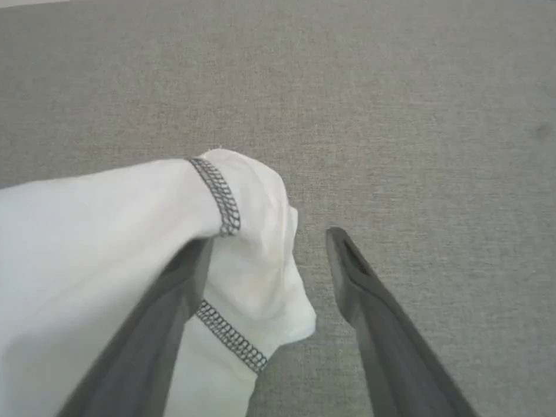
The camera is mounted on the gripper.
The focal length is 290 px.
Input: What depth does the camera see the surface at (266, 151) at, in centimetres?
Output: About 17.3 centimetres.
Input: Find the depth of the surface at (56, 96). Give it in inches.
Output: About 7.3 inches.
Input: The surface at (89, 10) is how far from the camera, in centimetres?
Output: About 22.7 centimetres.
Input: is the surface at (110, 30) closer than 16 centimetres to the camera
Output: No.
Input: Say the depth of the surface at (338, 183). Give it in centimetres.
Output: About 16.7 centimetres.
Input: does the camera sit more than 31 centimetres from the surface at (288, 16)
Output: No.
